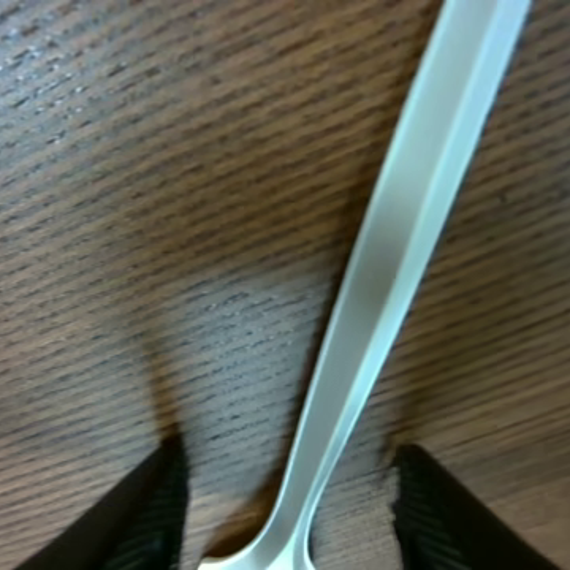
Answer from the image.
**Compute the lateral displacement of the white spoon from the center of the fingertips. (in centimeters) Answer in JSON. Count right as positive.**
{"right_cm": 2.2}

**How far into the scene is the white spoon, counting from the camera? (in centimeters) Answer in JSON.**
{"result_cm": 5.9}

